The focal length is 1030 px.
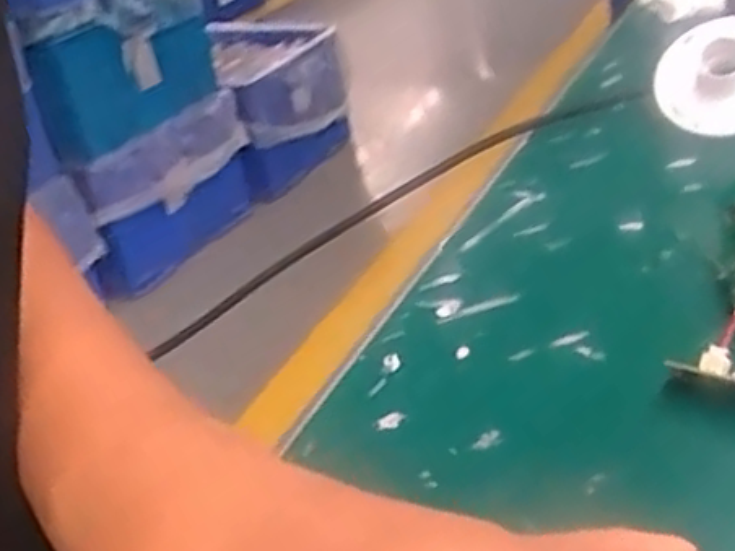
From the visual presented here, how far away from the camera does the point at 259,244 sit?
243.5 cm

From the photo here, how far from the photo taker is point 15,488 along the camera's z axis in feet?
0.894

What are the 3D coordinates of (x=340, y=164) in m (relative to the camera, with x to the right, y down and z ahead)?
(-0.060, -0.258, 2.448)

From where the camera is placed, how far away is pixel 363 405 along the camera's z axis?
35.1cm

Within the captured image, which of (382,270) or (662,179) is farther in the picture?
(382,270)

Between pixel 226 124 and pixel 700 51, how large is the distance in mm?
1755

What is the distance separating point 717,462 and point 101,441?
0.181m

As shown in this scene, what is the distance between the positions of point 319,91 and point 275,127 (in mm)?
136

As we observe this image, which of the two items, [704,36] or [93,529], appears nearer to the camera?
[93,529]

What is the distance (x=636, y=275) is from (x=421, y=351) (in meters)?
0.090

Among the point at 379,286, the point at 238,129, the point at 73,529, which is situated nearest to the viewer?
the point at 73,529

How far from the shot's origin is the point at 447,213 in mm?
1839

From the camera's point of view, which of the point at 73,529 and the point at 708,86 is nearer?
the point at 73,529

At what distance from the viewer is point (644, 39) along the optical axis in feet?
2.234

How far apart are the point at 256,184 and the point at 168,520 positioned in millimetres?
2225

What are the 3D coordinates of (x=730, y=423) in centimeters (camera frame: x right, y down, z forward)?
(11.3, 4.6, 30.9)

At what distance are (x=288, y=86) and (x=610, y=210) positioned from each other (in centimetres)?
201.9

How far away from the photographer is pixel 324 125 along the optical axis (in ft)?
8.015

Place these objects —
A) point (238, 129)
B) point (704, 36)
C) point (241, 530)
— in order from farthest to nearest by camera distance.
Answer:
point (238, 129), point (704, 36), point (241, 530)

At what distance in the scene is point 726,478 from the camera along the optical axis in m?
0.308

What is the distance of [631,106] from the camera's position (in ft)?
1.784

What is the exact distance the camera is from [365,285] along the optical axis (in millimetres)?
1882

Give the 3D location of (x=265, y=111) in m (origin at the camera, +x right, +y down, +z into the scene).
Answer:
(-0.227, -0.373, 2.408)
